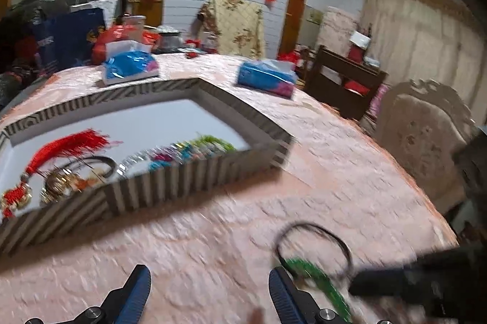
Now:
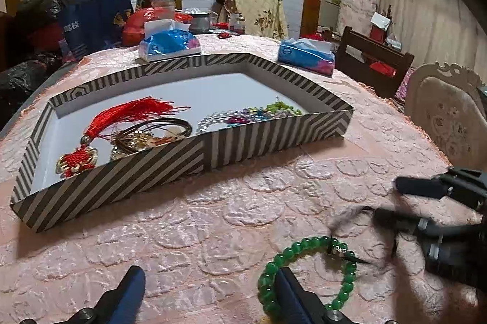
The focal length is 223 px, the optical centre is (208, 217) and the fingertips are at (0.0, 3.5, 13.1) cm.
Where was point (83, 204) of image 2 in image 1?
[11, 245]
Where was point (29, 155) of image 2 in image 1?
out of view
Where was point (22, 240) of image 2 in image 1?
out of view
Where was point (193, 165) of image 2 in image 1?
[100, 211]
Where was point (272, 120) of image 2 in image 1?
[192, 160]
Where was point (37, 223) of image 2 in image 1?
out of view
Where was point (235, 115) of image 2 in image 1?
[160, 152]
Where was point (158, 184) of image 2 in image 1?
[72, 229]
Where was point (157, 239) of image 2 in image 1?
[65, 285]
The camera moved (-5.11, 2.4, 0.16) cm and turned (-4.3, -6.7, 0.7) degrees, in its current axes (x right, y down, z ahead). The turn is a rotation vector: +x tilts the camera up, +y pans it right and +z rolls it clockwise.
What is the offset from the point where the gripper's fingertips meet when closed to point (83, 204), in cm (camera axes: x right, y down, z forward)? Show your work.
Same point in image 1: (11, 245)
Lens distortion: too large to triangulate
Depth ≈ 14.0 cm
Right of the camera ≈ -8.9 cm
Down from the camera ≈ -0.9 cm
Offset = (right, down, depth) − fingertips = (-8.9, -0.9, 14.0) − (0.0, 3.5, 13.1) = (-8.9, -4.4, 0.9) cm
Would the fingertips close on that exact spot? no
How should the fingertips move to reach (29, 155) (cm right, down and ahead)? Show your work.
Same point in image 1: out of view, so can't triangulate
Depth ≈ 15.0 cm
Right of the camera ≈ -16.6 cm
Down from the camera ≈ -5.7 cm
Offset = (right, down, depth) − fingertips = (-16.6, -5.7, 15.0) − (0.0, 3.5, 13.1) = (-16.6, -9.2, 1.9) cm
Would the fingertips close on that exact spot? no
